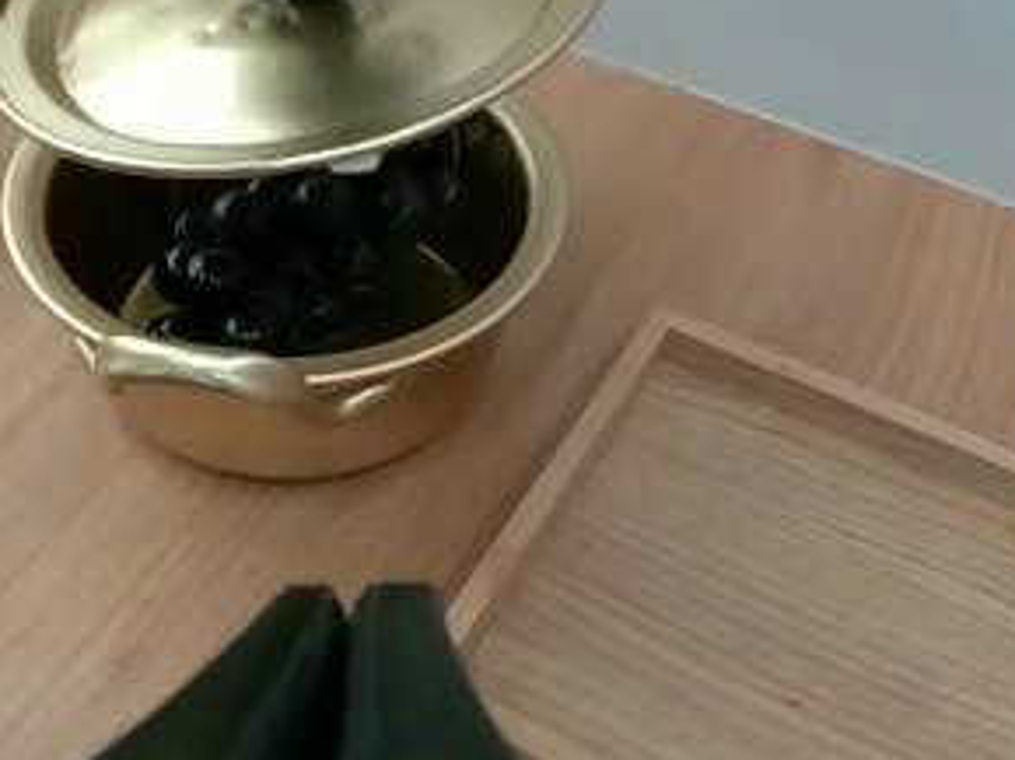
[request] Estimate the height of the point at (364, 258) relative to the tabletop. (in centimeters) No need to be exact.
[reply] 5
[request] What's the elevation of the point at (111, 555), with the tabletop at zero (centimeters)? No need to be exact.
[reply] 0
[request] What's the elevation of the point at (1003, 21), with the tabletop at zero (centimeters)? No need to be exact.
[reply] 8
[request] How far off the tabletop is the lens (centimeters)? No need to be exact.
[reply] 33
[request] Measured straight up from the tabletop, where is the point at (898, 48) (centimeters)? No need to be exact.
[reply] 5
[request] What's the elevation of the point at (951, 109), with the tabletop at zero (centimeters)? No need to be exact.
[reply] 3
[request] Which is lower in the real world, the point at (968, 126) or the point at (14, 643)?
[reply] point at (14, 643)
